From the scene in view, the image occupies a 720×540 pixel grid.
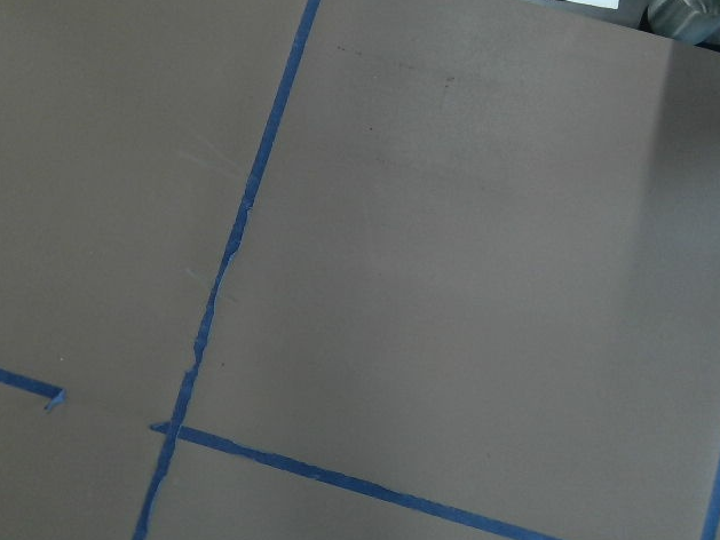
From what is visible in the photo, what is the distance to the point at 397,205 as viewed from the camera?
41.1 cm

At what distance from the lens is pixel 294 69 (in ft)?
1.389

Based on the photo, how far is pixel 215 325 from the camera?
407 millimetres

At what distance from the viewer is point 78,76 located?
1.407 feet

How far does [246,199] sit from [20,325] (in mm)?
200

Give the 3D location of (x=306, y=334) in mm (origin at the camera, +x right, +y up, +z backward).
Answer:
(-41, -49, -404)

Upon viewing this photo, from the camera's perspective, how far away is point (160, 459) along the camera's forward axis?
39.8cm

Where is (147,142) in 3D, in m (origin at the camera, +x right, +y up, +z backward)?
(-0.169, 0.102, -0.422)

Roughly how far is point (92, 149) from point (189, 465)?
0.848 ft

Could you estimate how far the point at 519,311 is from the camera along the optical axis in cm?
40.1

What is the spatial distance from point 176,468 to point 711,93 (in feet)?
1.649

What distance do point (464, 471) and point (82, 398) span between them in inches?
11.51

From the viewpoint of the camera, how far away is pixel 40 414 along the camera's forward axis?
1.325 feet

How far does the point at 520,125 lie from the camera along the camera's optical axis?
414 millimetres

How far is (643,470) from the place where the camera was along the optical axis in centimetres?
38.7

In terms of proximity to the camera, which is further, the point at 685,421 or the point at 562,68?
the point at 562,68

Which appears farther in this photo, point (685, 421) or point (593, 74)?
point (593, 74)

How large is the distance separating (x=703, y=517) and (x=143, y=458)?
0.415 metres

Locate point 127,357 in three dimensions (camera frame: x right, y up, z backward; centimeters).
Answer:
(-17.8, -6.7, -40.6)

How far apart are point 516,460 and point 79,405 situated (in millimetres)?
331

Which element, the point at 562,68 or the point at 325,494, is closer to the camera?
the point at 325,494
